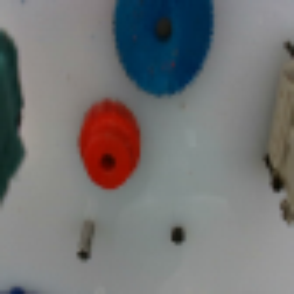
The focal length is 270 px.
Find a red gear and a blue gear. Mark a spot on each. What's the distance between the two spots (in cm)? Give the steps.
Red gear: at (110, 145), depth ≈ 21.5 cm
Blue gear: at (162, 40), depth ≈ 19.9 cm
Gap in the image plane ≈ 9.2 cm
Depth gap = 21.5 - 19.9 = 1.6 cm
Straight-line distance = √(gap in the image plane² + depth gap²) = √(9.2² + 1.6²) = 9.3 cm
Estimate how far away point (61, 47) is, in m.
0.229
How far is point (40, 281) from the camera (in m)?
0.327
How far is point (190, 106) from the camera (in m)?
0.240
